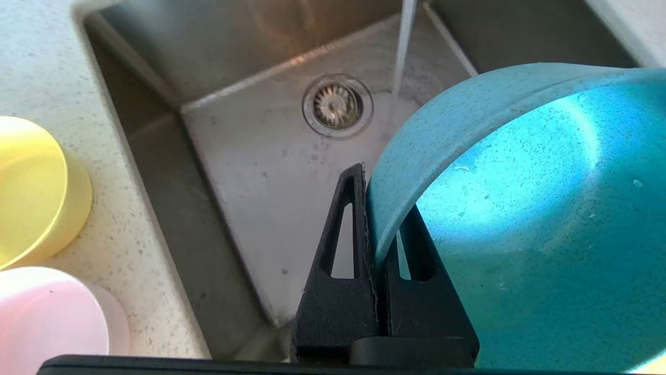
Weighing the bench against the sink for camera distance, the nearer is the bench.
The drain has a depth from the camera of 58.5 cm.
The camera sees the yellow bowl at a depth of 28.9 cm.
